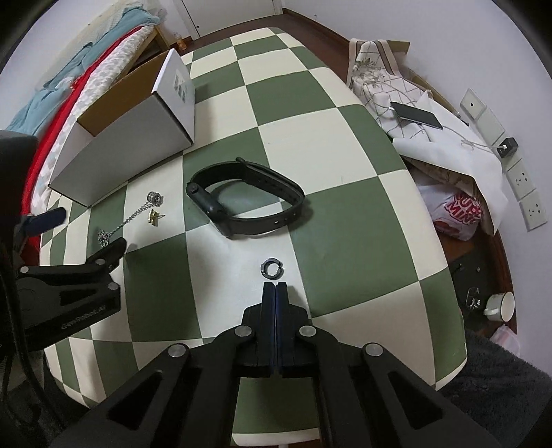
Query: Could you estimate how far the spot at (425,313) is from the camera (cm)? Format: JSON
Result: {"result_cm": 11}
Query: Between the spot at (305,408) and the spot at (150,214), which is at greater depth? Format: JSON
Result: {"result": "spot at (150,214)"}
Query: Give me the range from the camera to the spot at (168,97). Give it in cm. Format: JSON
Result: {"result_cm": 13}
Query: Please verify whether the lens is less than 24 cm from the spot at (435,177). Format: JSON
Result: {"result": false}
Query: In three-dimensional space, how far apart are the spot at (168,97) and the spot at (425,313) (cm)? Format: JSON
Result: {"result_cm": 25}
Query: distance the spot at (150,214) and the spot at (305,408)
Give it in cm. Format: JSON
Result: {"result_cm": 19}
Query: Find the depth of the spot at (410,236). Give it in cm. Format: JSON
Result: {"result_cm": 12}
